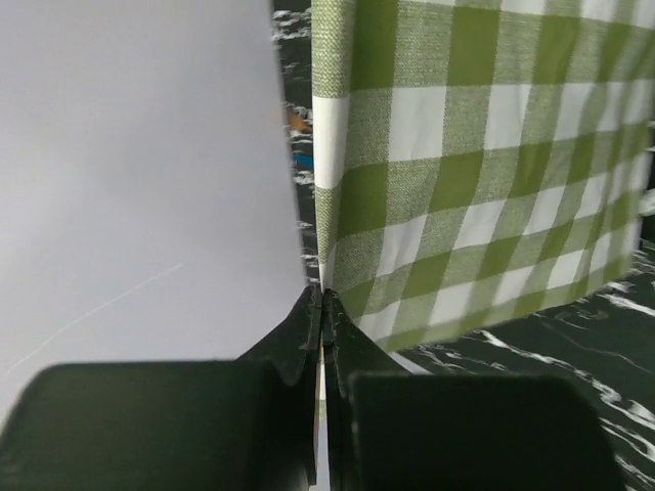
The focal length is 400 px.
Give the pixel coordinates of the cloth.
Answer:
(471, 174)

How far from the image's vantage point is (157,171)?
570 mm

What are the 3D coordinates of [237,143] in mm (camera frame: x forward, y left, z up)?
(645, 147, 171)

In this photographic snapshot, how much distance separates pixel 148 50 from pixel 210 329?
439 mm

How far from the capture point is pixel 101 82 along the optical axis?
1.637 ft

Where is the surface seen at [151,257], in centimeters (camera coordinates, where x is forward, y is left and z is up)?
(59.5, 26.5, -1.2)

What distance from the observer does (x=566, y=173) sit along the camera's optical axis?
23.2cm

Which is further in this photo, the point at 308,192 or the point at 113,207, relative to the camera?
the point at 308,192

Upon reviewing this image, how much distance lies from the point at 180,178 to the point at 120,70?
15.9 centimetres

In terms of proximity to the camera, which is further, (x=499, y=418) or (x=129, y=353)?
(x=129, y=353)

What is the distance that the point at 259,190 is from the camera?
69.3cm

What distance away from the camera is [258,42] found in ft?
2.051

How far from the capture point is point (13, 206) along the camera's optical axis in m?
0.470

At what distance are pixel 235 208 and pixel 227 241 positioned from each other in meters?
0.059

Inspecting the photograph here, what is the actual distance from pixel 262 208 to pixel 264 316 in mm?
211

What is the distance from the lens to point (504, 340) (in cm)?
49.2

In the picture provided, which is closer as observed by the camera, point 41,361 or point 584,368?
point 584,368

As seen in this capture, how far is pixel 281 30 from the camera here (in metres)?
0.614
